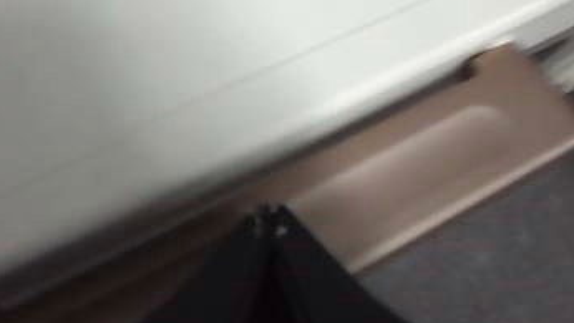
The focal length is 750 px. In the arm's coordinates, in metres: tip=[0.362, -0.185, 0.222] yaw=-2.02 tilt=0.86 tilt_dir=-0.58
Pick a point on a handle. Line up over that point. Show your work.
Handle: pixel (440, 171)
Where the gripper would land: (271, 268)
Offset right in the image: about 0.036 m
Offset up in the image: about 0.024 m
Image right, in the arm's axes = (cos(yaw), sin(yaw)) = (cos(-2.02), sin(-2.02)) = (-0.434, -0.901)
Image up, in the arm's axes = (-sin(yaw), cos(yaw)) = (0.901, -0.434)
Move = offset right * image right + offset up * image up = 0.036 * (-0.434, -0.901) + 0.024 * (0.901, -0.434) = (0.006, -0.043) m
Goal = tip + move = (0.362, -0.185) + (0.006, -0.043) = (0.368, -0.228) m
Length of the move = sqrt(0.006^2 + (-0.043)^2) = 0.043 m
Lined up to begin with (within 0.02 m)? 0.043 >= 0.02, so no
